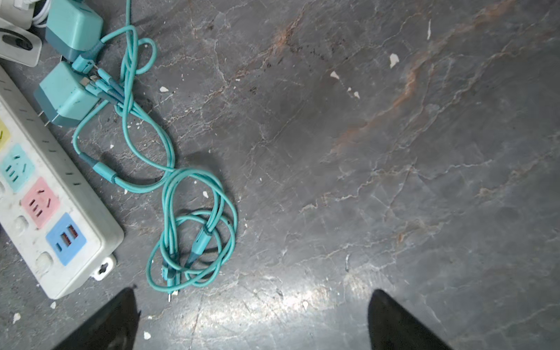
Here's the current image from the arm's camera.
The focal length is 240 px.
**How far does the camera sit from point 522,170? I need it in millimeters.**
Approximately 198 millimeters

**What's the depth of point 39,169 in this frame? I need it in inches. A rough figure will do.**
Approximately 8 inches

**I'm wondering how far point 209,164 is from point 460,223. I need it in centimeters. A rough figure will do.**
Approximately 21 centimeters

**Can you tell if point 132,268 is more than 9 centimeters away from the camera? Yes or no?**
Yes

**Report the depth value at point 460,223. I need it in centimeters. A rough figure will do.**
Approximately 20 centimeters

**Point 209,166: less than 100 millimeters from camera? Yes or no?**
No

